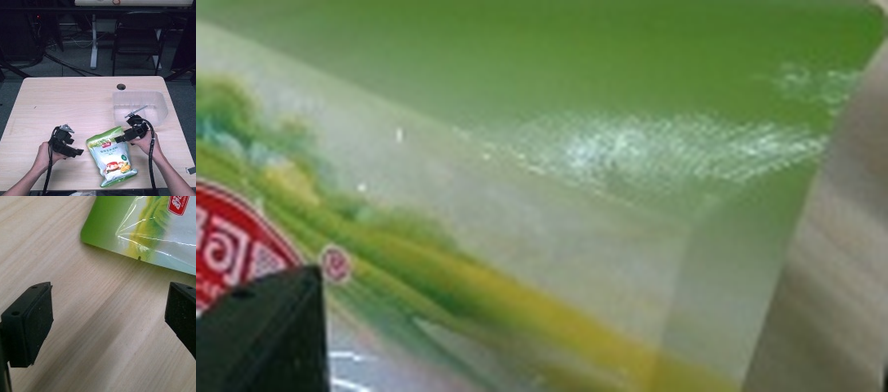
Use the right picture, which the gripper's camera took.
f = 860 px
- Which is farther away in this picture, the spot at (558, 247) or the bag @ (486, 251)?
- the bag @ (486, 251)
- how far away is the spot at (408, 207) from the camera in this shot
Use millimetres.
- The camera is 128 mm from the spot at (408, 207).
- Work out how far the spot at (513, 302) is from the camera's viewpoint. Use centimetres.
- 11.1 cm, roughly.
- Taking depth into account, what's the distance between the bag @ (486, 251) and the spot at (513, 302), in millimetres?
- Around 13 mm.
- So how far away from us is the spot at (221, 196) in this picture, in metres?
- It's roughly 0.141 m from the lens.
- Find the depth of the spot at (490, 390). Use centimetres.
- Depth: 10.5 cm.
